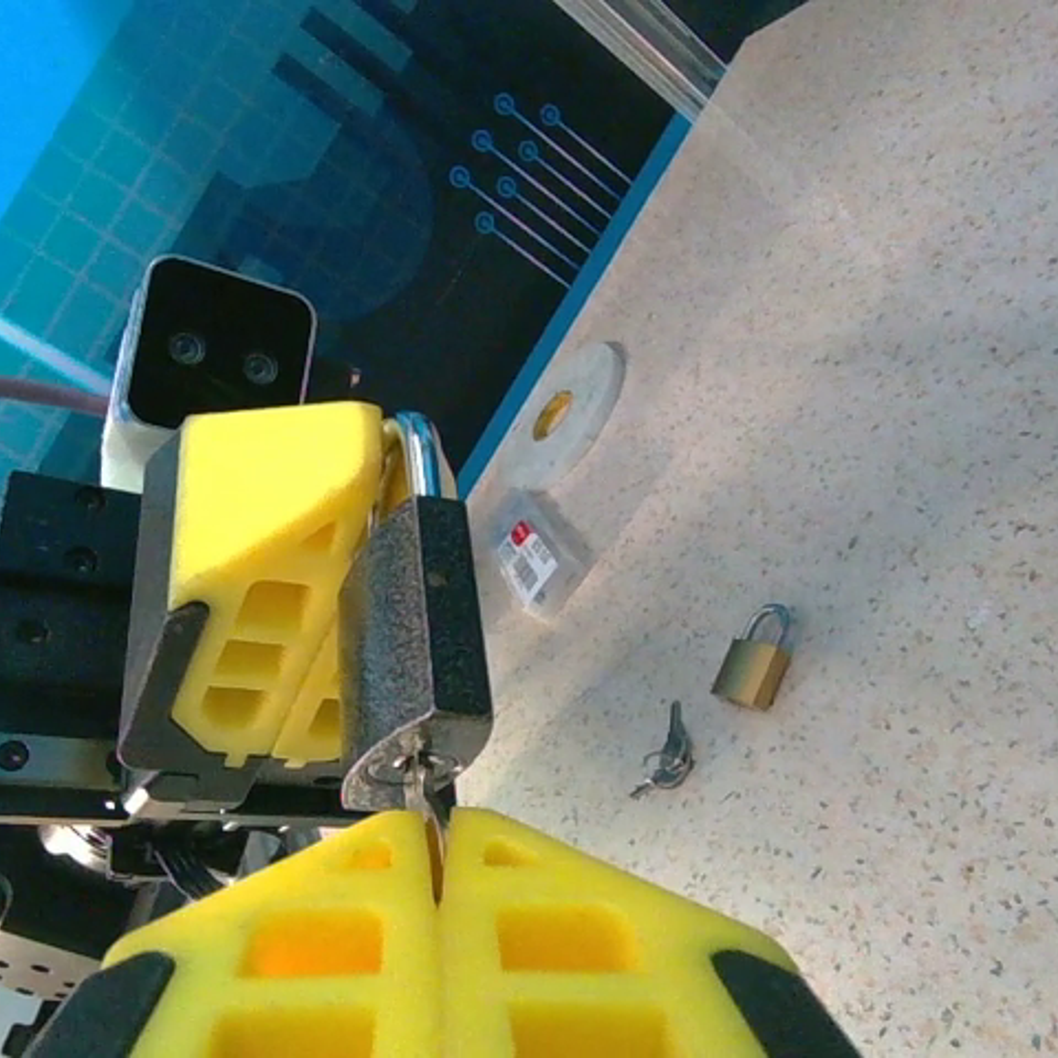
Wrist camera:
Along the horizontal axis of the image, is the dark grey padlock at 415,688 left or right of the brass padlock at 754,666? left
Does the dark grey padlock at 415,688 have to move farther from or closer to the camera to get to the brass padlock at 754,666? farther
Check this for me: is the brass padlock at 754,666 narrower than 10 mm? no
